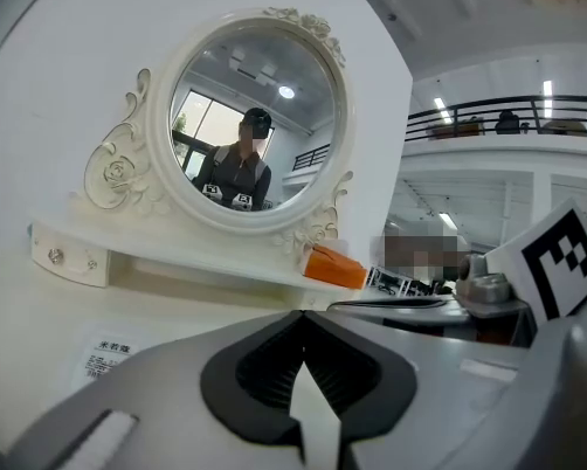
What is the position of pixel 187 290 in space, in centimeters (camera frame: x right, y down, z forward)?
(-22.0, 11.6, 33.4)

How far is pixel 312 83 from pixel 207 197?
0.458 meters

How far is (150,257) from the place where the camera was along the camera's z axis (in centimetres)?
23.1

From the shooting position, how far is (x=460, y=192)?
2.376m

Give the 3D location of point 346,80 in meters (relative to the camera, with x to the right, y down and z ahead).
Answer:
(0.158, -0.482, 0.424)

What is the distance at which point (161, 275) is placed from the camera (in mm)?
339

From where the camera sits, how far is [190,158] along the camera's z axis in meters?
0.346

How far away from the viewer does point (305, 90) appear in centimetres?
43.7

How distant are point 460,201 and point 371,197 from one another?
3.599m

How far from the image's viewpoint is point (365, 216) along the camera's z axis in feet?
2.065

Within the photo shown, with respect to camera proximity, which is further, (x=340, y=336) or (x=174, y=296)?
(x=174, y=296)

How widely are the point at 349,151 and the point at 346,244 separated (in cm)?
28.5

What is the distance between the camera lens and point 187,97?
0.309 metres

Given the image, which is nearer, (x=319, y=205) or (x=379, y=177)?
(x=319, y=205)

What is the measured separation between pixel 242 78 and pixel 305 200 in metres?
0.368

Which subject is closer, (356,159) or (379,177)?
(356,159)

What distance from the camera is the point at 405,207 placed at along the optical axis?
3.524m

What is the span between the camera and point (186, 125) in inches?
12.81

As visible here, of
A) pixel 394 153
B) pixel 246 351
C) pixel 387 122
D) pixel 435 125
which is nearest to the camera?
pixel 246 351

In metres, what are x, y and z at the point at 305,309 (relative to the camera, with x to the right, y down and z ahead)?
(0.027, 0.174, 0.397)

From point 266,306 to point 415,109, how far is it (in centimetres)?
564.6

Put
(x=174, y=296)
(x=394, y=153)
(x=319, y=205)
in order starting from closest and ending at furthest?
(x=174, y=296) < (x=319, y=205) < (x=394, y=153)

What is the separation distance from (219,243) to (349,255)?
31.9cm
